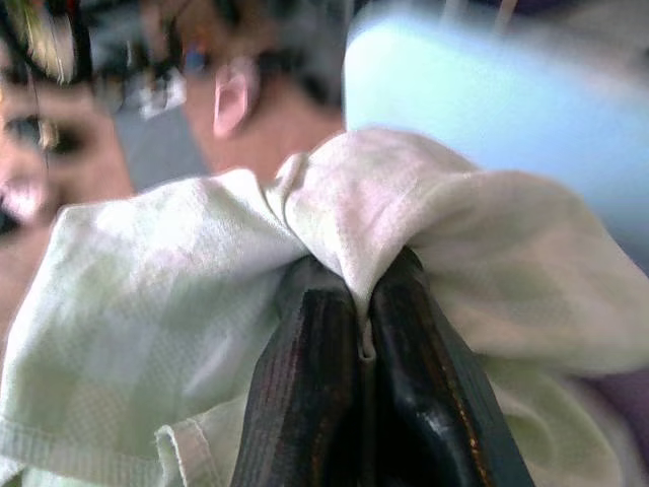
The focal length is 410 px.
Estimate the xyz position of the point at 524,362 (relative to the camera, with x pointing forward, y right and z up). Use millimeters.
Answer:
(95, 46, -29)

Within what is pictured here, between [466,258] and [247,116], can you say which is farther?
[247,116]

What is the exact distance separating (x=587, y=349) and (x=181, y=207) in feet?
0.34

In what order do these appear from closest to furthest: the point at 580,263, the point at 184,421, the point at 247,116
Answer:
the point at 184,421, the point at 580,263, the point at 247,116

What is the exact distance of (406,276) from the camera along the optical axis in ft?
0.23

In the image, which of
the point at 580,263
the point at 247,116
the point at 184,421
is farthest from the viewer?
the point at 247,116

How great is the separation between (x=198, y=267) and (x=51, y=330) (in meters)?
0.03

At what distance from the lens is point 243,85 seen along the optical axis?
100.1cm

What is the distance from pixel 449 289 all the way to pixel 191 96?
1.15 m

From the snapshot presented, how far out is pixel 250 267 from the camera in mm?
94

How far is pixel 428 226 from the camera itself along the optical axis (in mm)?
85

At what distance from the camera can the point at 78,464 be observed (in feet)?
0.25

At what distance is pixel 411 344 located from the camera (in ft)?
0.21

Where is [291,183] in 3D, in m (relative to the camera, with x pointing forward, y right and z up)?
(0.101, -0.008, 0.014)

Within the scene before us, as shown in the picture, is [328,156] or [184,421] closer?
[184,421]

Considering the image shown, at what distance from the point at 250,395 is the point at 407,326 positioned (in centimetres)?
2.7

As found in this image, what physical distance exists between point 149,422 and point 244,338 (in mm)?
25

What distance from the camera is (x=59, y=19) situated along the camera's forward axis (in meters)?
1.02

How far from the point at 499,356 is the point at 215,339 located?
0.213 ft

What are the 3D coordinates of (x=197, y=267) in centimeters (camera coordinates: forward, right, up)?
(9.2, -2.9, -0.6)

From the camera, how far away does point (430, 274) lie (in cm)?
9.8

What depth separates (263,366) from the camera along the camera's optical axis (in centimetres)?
6.7

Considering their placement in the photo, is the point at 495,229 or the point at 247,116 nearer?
the point at 495,229
